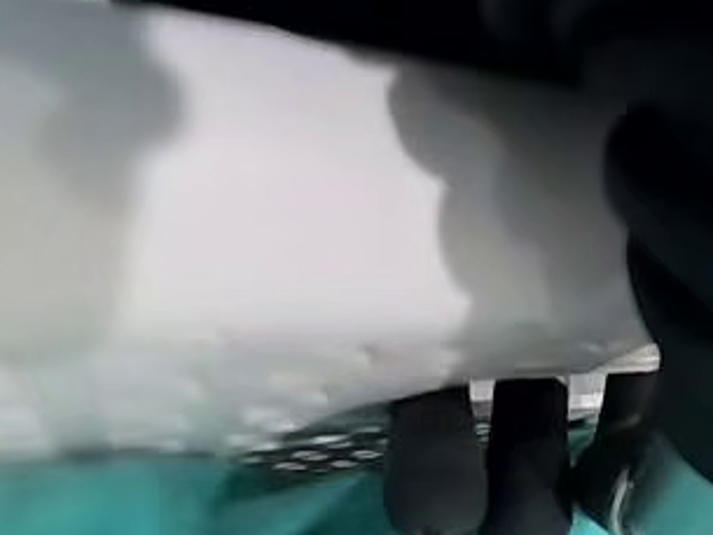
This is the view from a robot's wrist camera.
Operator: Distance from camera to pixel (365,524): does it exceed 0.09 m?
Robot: yes
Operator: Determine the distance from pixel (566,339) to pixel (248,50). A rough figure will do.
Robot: ~0.04 m
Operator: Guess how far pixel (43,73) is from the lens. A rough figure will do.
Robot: ~0.07 m
